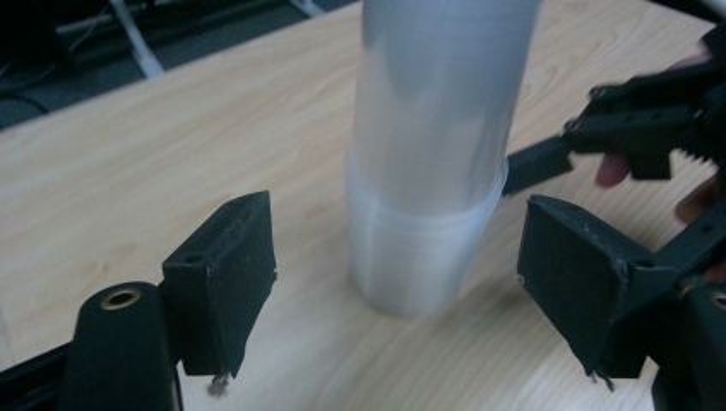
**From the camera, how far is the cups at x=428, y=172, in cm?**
About 13.2 centimeters

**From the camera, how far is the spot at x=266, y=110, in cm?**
About 34.7 centimeters

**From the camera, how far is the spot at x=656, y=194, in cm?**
About 27.9 centimeters

